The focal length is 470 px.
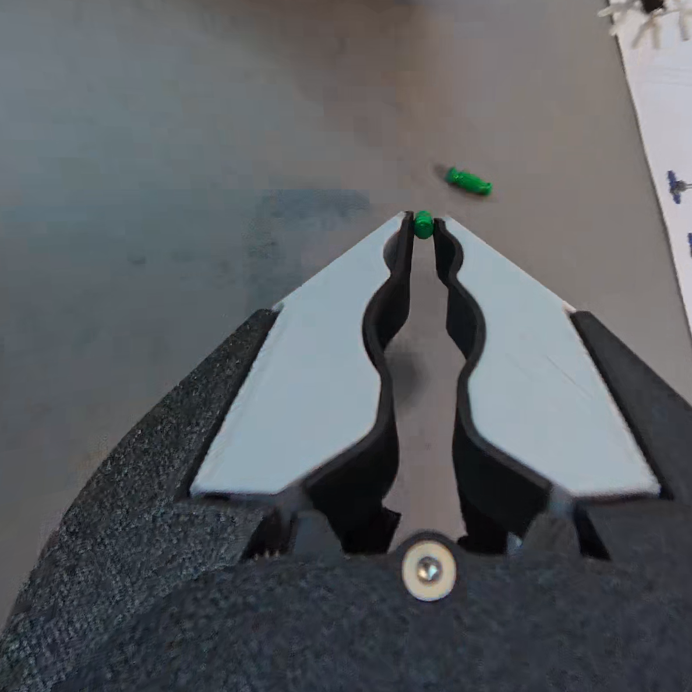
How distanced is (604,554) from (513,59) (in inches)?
7.66

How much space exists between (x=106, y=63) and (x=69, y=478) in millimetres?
122

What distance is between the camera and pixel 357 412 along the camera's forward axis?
7.8 centimetres

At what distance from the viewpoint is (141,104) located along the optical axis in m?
0.151

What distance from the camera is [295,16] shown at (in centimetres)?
16.1

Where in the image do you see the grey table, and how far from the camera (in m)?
[111,74], 0.150 m

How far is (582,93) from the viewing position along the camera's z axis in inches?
7.15

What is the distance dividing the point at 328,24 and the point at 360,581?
181mm

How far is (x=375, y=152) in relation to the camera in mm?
164

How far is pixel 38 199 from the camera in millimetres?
146

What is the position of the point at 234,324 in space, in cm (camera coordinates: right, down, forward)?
(-3.2, -0.9, 15.4)

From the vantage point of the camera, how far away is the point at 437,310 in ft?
0.543

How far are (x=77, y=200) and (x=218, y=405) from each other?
100 mm

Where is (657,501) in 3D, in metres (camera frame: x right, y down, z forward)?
(0.042, 0.021, 0.061)

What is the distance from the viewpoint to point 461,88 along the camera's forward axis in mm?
171
